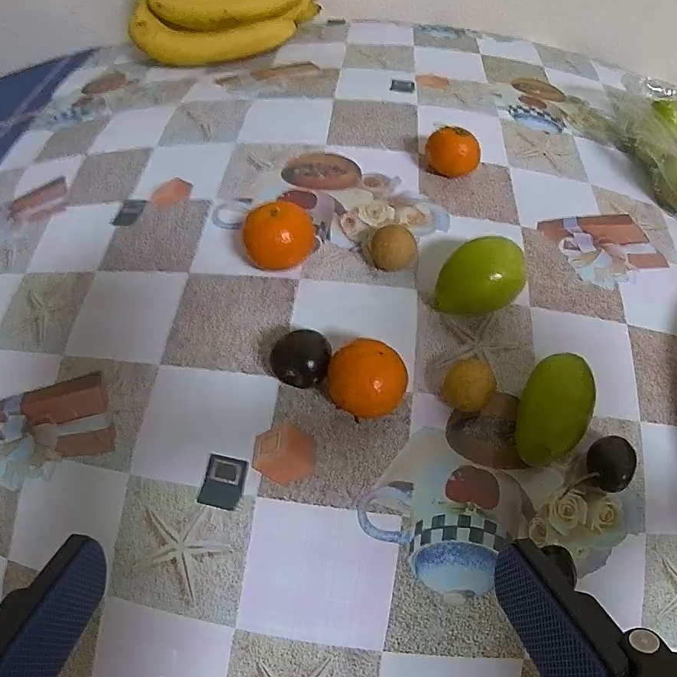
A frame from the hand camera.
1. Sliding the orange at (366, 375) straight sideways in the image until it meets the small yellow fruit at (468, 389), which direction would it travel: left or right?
Right.
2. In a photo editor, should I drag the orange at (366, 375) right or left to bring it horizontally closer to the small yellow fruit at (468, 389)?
Right.
